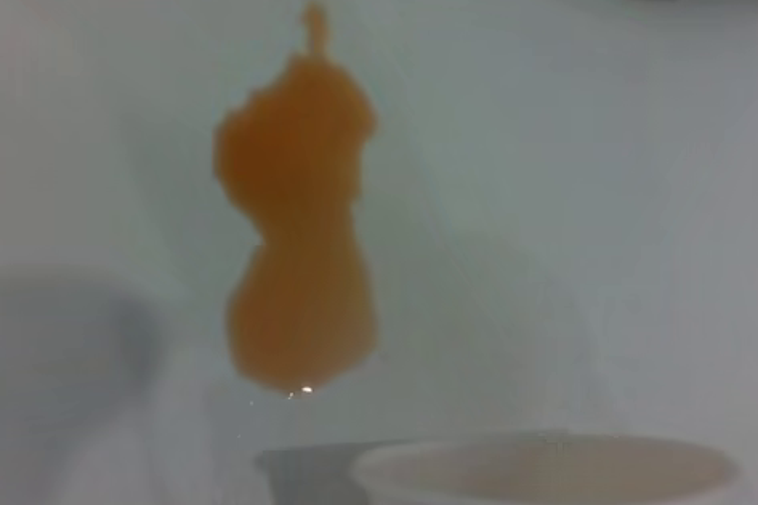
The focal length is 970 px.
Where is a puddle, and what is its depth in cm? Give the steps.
Position in the image: (300, 222)
Edges: (293, 57), (295, 392)
Apparent size = √((295 − 293)² + (392 − 57)²) = 335 px
Real size ≈ 7.9 cm
Depth = focal length × real size / apparent size = 970 × 7.9 / 335 = 22.9 cm
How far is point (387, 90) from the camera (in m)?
0.236
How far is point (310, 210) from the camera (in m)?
0.224
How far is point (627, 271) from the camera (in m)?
0.238
